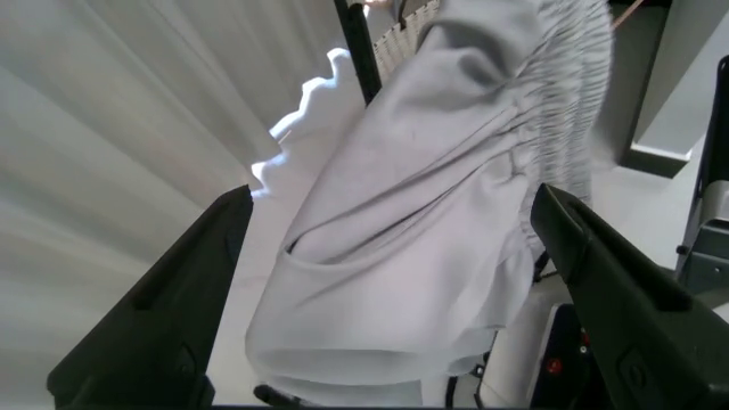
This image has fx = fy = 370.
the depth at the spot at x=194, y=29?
1.051 m
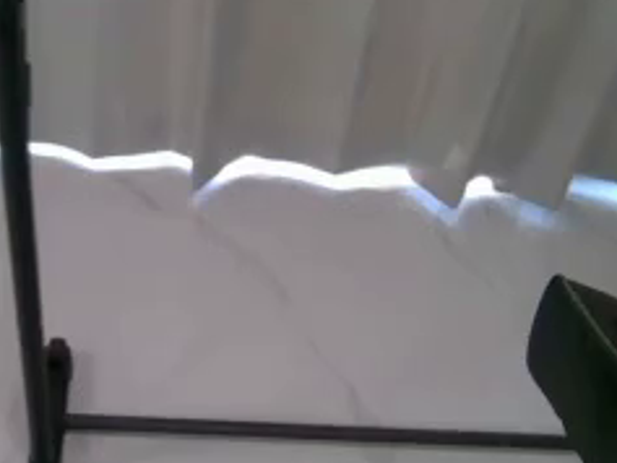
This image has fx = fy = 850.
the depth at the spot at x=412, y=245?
1.415 m
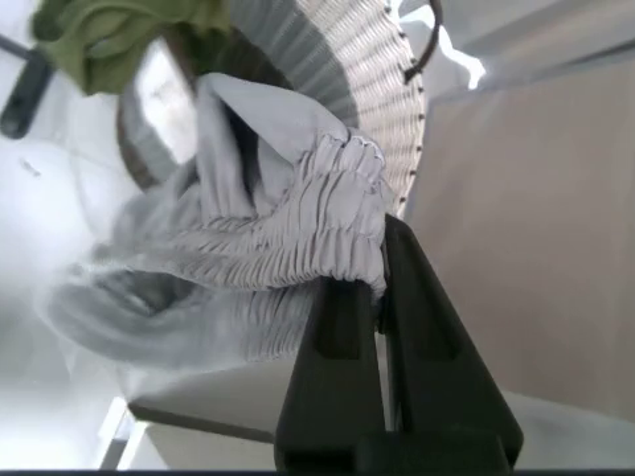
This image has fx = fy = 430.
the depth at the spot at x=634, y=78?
0.905 m
